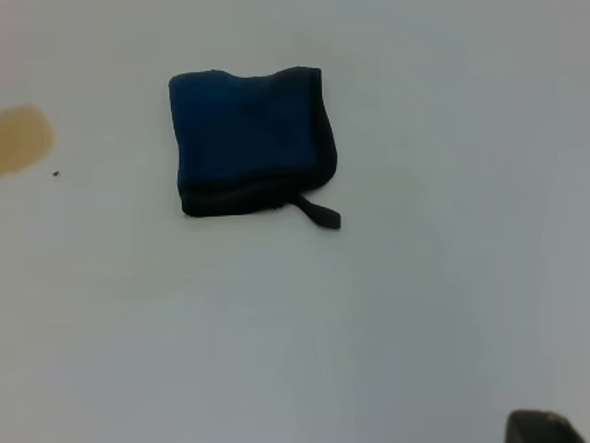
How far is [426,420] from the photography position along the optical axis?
1.544ft

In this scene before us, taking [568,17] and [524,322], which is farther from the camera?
[568,17]

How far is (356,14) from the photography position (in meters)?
0.662

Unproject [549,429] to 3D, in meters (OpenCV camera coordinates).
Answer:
(0.035, 0.028, 0.116)

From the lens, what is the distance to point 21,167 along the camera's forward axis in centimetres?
59.0

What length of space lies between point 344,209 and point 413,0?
20.8 cm

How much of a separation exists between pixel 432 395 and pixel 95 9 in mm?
410

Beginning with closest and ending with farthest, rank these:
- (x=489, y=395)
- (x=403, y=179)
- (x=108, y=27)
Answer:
(x=489, y=395)
(x=403, y=179)
(x=108, y=27)

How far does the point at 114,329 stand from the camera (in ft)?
1.688

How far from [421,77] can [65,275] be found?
289mm

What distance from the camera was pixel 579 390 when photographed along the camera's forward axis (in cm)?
47.6

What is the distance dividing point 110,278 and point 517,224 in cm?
26.2

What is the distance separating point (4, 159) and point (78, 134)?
2.10 inches

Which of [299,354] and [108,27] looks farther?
[108,27]

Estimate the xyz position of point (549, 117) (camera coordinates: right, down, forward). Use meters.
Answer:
(0.176, -0.072, 0.594)

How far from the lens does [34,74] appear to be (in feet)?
2.101

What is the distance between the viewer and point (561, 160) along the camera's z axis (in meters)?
0.571

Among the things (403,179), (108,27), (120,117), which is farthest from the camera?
(108,27)

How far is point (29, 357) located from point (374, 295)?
211mm

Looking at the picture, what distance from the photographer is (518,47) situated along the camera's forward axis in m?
0.633

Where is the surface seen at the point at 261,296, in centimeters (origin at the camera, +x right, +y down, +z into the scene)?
(-2.1, 4.7, 52.2)

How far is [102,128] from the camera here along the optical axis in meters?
0.608

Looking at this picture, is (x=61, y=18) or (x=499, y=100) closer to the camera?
(x=499, y=100)
